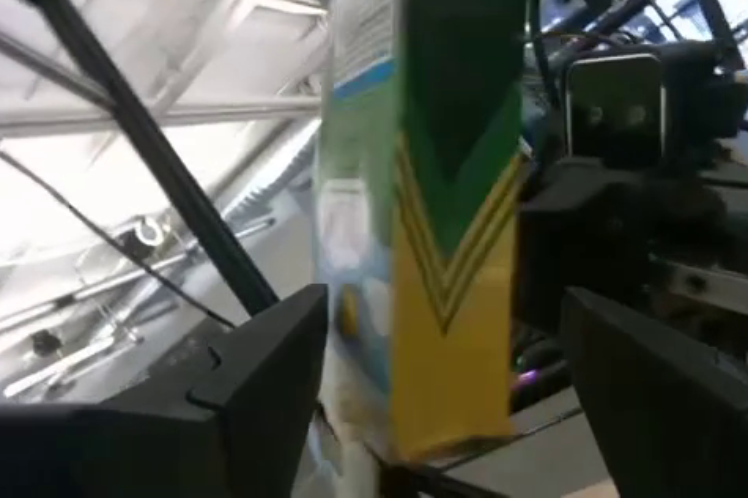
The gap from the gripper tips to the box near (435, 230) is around 0.9 inches.
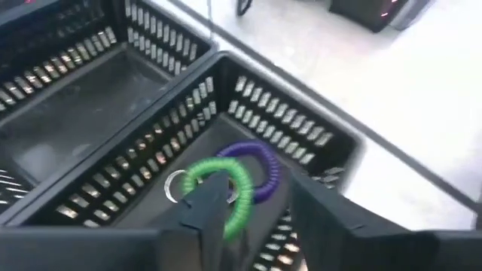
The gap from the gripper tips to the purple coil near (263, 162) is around 3.1 inches.
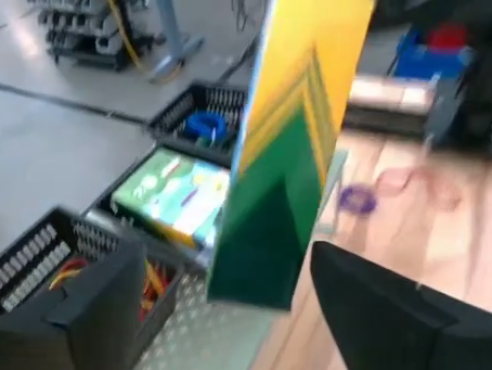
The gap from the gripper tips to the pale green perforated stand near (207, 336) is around 7.4 inches.
